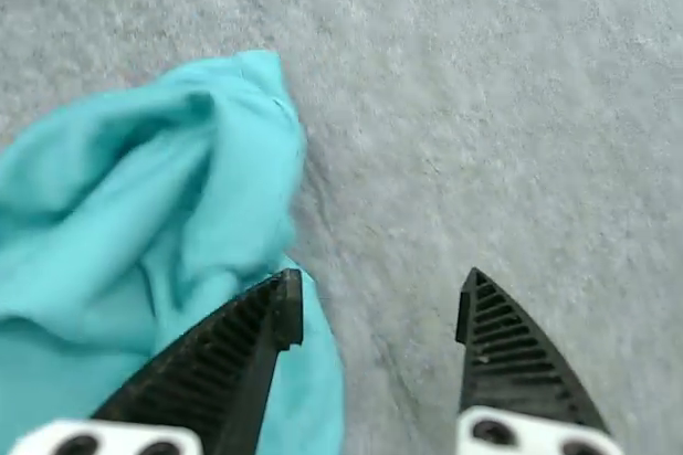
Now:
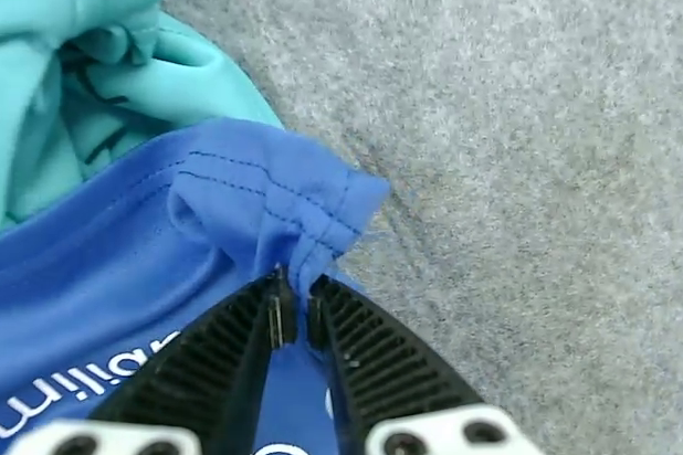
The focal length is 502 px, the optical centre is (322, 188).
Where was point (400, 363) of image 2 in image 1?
on the gripper
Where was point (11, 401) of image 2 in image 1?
out of view
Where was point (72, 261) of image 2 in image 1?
hidden
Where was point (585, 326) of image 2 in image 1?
out of view
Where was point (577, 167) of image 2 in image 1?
hidden
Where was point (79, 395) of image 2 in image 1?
out of view
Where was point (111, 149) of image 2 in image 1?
hidden
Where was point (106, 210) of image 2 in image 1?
hidden
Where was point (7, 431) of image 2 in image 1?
out of view
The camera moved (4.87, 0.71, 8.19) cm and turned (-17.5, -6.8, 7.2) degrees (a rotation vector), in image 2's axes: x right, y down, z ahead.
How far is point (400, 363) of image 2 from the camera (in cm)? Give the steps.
Match in image 1: it moves with the camera, so can't triangulate
Depth by eye ≈ 9.1 cm
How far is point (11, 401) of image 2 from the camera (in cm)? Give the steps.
Match in image 1: out of view, so can't triangulate
Depth by eye ≈ 15.6 cm
